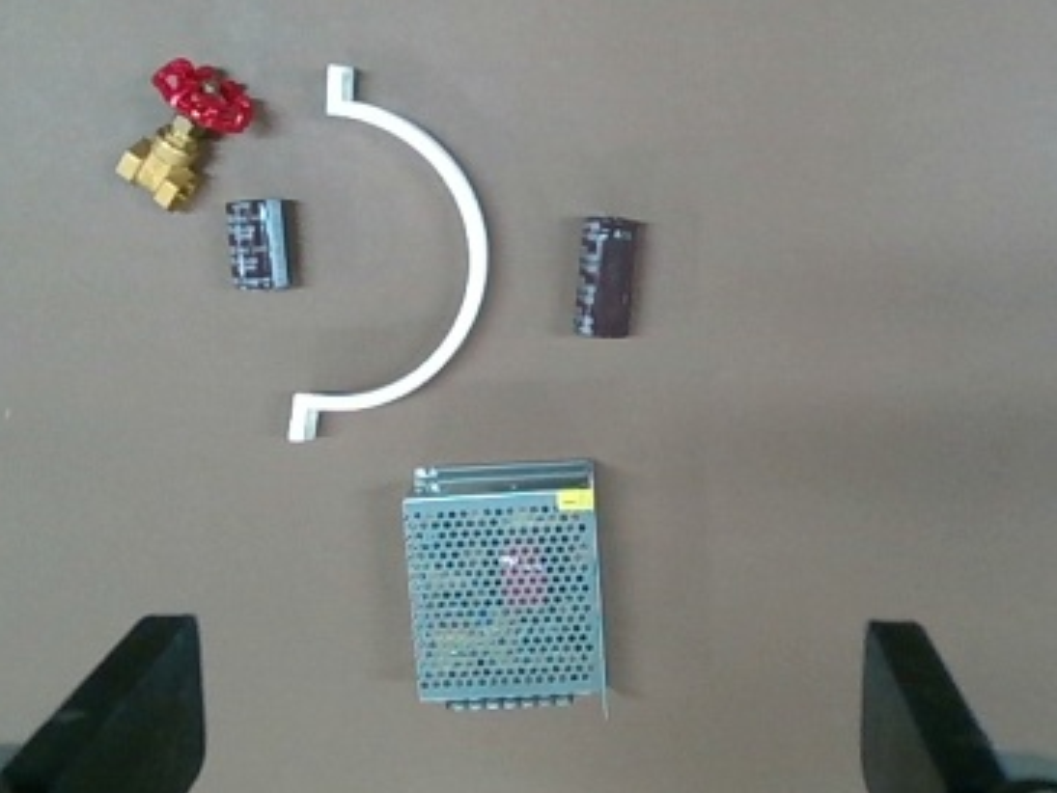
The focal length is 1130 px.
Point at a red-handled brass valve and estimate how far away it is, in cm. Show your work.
Position in the image: (209, 102)
Opposite edges: (139, 182), (222, 71)
Size in pixels = sqrt((222 - 139)^2 + (182 - 71)^2) = 139 px
Actual size ≈ 7.2 cm
Distance = focal length * actual size / size in pixels = 1130 * 7.2 / 139 = 58.5 cm
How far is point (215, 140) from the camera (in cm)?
60.0
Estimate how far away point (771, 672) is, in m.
0.62
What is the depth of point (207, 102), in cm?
55.7
